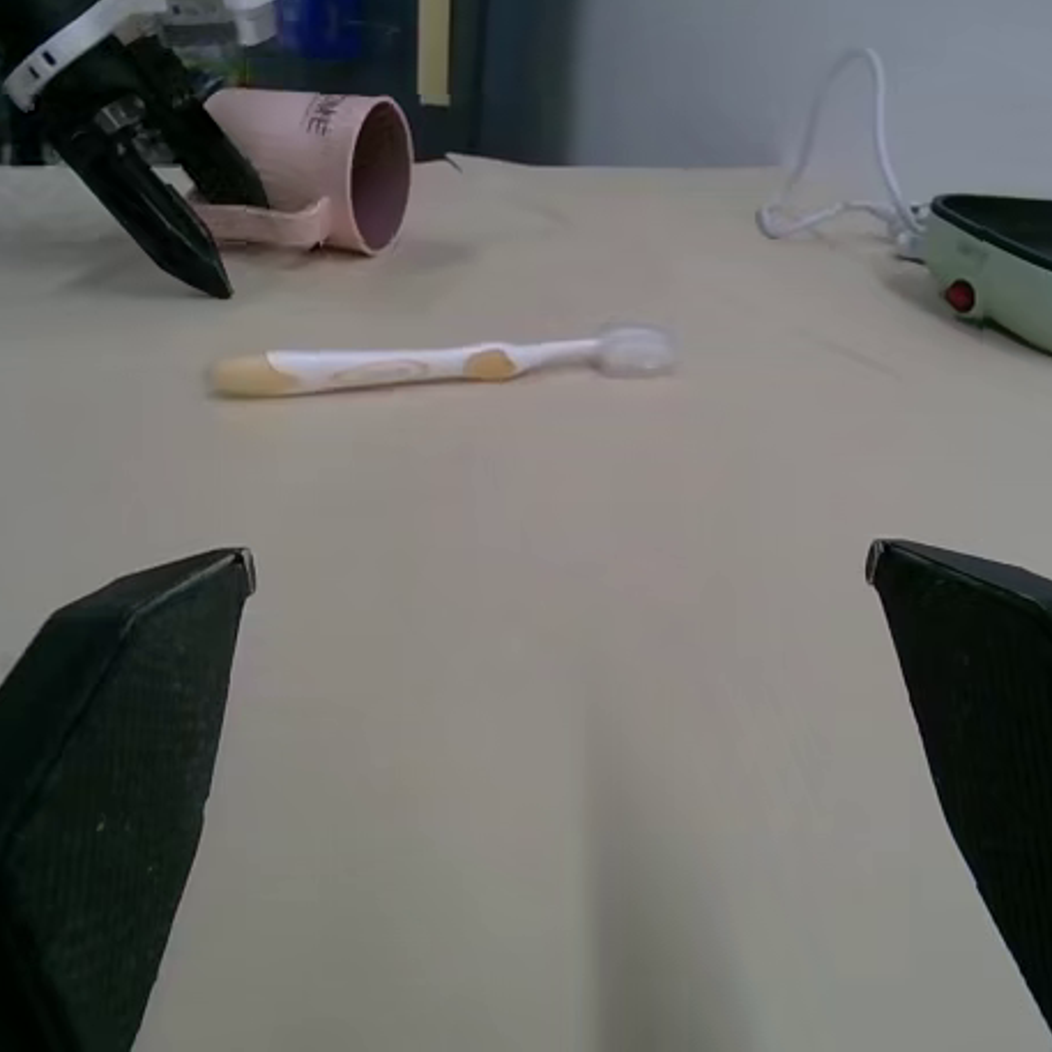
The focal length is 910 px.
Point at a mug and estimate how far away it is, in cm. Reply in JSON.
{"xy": [314, 171], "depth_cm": 43.9}
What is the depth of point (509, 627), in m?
0.217
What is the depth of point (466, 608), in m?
0.222
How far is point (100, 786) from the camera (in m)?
0.065
